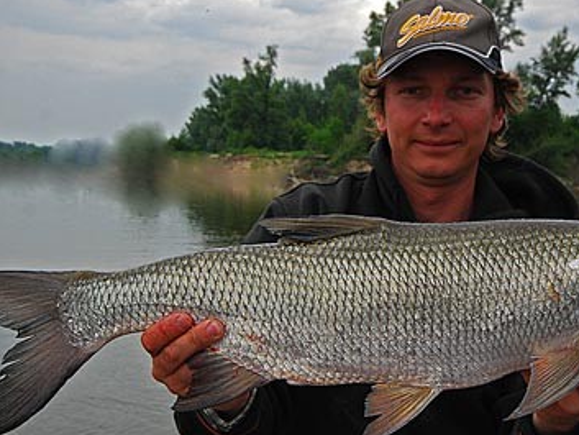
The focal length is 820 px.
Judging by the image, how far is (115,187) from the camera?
19747mm

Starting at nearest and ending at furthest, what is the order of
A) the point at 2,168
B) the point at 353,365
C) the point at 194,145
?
the point at 353,365, the point at 2,168, the point at 194,145

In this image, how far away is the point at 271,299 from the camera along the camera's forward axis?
2753 mm

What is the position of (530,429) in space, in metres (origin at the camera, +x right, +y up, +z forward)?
(0.83, -0.73, 2.78)

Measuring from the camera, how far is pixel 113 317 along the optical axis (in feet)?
9.39

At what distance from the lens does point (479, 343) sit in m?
2.59

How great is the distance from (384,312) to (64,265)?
17.2 m

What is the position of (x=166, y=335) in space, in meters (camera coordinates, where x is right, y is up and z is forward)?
(-0.40, -0.39, 2.76)

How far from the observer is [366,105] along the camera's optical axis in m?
3.81

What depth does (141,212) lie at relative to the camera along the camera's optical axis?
32.1 metres

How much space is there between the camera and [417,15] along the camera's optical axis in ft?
10.8

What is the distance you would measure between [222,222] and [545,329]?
2638 centimetres

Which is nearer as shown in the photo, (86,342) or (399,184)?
(86,342)

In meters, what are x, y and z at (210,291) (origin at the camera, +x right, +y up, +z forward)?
(-0.26, -0.25, 2.79)

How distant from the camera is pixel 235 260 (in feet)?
9.21

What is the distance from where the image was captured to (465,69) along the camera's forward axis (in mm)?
3195

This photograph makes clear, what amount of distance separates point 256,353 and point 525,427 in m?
0.97

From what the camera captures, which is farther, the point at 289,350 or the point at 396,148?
the point at 396,148

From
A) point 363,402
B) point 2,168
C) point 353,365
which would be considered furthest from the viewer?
point 2,168

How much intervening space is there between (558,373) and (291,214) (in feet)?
4.38

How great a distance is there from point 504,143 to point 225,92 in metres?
69.4

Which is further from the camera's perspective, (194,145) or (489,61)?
(194,145)

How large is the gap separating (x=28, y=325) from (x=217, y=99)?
234 feet
